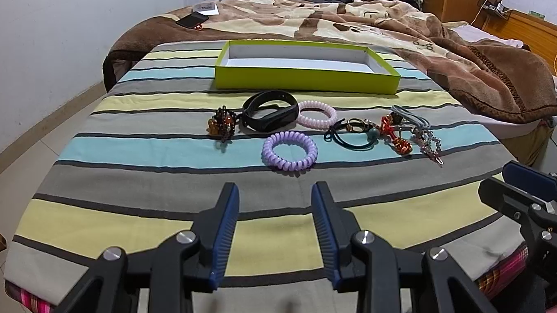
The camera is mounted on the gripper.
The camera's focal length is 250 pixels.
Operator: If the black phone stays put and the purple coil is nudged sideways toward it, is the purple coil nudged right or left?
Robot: left
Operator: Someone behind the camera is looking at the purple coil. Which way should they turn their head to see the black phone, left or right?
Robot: left
